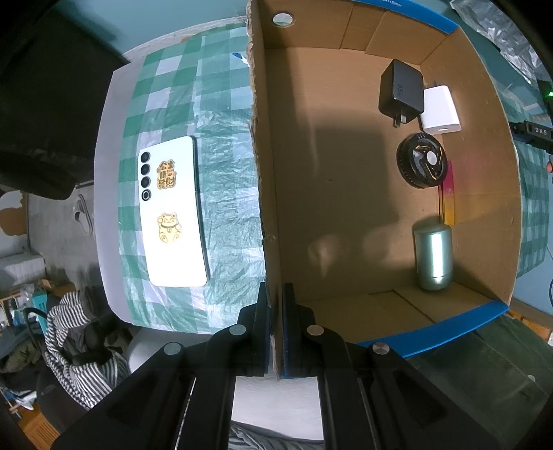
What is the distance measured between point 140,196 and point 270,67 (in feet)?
0.686

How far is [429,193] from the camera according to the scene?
0.195 metres

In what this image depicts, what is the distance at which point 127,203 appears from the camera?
21.2cm

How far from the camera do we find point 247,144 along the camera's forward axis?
20.1cm

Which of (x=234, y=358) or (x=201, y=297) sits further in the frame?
(x=201, y=297)

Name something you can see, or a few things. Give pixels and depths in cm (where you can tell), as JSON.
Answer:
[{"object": "black charger", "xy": [401, 92], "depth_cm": 15.0}, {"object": "green metal cylinder", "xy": [433, 258], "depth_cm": 17.0}, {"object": "pink-and-yellow lighter", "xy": [448, 197], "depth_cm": 18.7}, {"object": "white phone", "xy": [171, 211], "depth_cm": 20.8}, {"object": "round black gadget", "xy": [421, 164], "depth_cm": 16.9}, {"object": "white charger", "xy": [441, 110]}]

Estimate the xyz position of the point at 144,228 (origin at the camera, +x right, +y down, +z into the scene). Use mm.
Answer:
(-150, -5, 212)

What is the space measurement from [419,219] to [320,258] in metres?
0.124

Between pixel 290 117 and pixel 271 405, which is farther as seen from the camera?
pixel 271 405

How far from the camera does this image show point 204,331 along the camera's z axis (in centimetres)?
22.5

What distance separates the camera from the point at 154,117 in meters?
0.200

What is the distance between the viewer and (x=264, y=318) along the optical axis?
8.8cm

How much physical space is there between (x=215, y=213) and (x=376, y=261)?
0.570 ft

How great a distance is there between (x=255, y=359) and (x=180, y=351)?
1.10 inches

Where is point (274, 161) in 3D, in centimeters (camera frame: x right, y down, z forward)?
(0.0, -7.0, 20.0)

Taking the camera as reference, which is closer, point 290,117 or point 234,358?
point 234,358

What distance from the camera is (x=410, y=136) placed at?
177mm

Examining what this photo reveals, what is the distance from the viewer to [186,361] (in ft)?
0.207
